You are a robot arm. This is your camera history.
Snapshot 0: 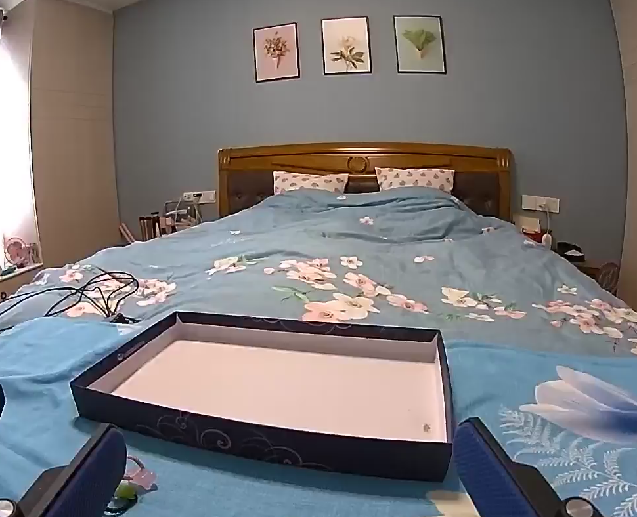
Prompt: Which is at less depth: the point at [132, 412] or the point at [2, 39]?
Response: The point at [132, 412], it seems.

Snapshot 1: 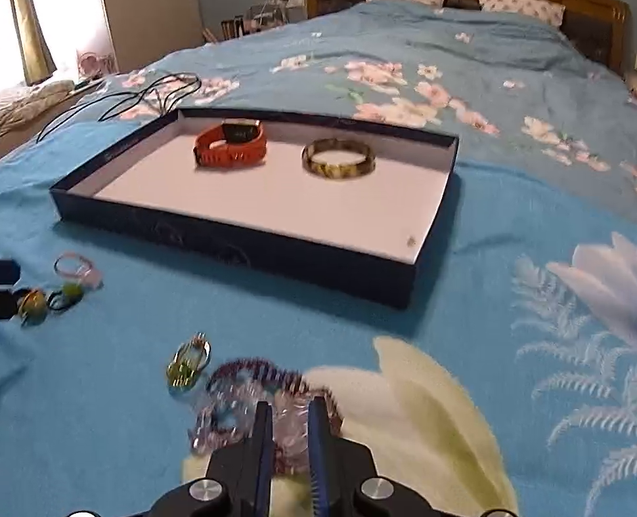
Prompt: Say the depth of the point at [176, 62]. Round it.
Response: The depth is 47 inches.

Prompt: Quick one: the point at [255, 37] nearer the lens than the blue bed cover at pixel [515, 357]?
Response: No.

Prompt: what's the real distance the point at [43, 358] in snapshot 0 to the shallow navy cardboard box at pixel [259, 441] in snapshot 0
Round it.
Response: It's about 12 inches.

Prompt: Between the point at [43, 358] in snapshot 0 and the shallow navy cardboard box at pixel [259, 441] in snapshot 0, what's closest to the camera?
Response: The nearer one is the shallow navy cardboard box at pixel [259, 441] in snapshot 0.

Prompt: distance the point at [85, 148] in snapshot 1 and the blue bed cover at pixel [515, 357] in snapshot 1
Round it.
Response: Estimated: 20 inches.

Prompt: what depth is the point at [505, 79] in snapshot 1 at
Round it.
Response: I'd estimate 39 inches.

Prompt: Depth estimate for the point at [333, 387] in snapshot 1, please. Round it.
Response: I'd estimate 7 inches.

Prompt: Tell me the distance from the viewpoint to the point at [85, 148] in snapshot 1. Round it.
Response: I'd estimate 17 inches.

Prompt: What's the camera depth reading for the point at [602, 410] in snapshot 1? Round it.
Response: I'd estimate 6 inches.

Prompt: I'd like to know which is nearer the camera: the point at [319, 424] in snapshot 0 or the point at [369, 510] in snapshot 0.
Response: The point at [369, 510] in snapshot 0, by the look of it.

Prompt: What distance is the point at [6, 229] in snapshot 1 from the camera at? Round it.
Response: Looks like 12 inches.

